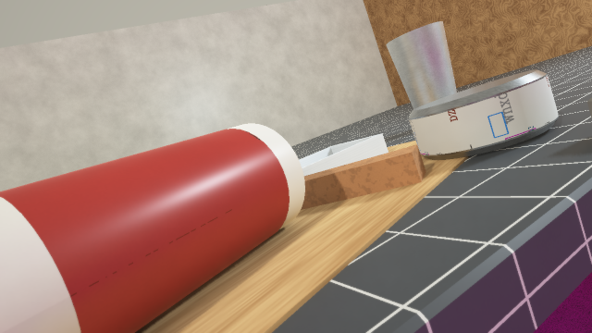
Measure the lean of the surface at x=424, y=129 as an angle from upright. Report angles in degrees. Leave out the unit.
0
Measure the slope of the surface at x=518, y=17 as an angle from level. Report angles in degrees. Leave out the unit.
90
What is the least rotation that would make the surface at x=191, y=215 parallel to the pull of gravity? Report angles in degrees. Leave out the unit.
4
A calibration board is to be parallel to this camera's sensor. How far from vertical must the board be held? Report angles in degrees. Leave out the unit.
5
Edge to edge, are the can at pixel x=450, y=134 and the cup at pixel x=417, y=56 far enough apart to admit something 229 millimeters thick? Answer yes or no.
No
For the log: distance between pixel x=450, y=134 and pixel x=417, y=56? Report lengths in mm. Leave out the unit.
227
